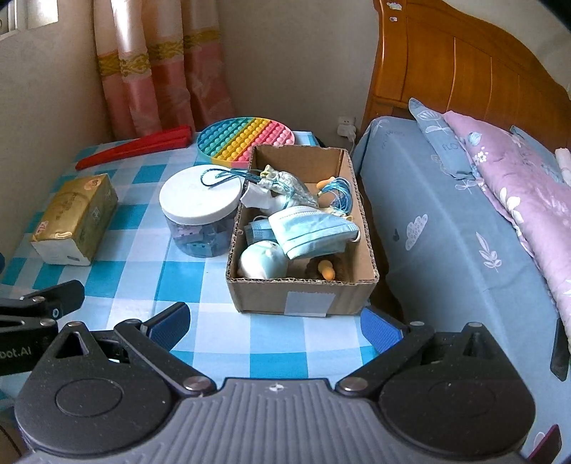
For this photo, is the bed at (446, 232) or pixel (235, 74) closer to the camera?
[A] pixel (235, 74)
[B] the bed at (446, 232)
[B]
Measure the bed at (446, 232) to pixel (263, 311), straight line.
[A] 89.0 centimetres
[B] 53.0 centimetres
[B]
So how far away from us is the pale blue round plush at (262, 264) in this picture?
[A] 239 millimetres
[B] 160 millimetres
[A]
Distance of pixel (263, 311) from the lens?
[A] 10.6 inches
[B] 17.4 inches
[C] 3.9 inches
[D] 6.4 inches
[A]
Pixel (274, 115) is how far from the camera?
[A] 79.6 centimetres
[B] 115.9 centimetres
[B]
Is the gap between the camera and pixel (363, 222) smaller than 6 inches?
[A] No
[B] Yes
[A]
